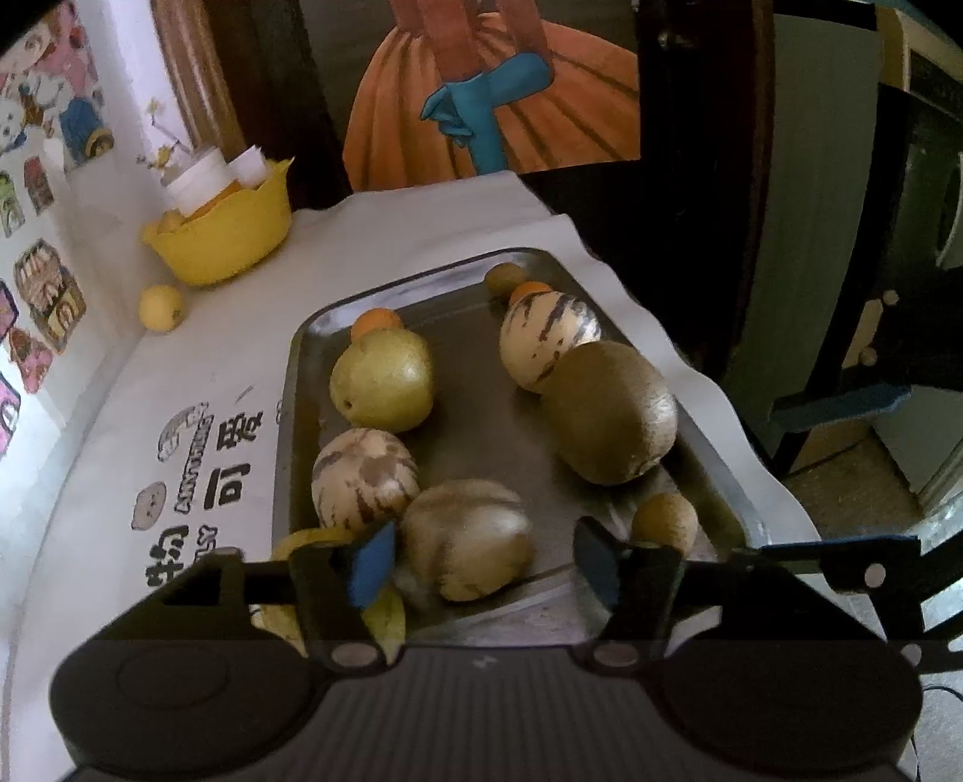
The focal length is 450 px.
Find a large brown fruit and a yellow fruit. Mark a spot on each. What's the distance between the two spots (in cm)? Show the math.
Large brown fruit: pixel (606, 403), depth ~ 17.4 cm
Yellow fruit: pixel (162, 310), depth ~ 37.9 cm
Offset in the image plane ~ 41.1 cm
Depth offset = 37.9 - 17.4 = 20.5 cm
Total distance = sqrt(offset in the image plane**2 + depth offset**2) = sqrt(41.1**2 + 20.5**2) = 45.9 cm
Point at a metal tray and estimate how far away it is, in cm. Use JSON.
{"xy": [483, 427], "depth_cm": 23.4}
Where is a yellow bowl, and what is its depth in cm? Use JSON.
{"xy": [212, 248], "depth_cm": 39.7}
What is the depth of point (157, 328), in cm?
38.5
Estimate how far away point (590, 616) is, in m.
0.15
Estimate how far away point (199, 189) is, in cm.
37.6
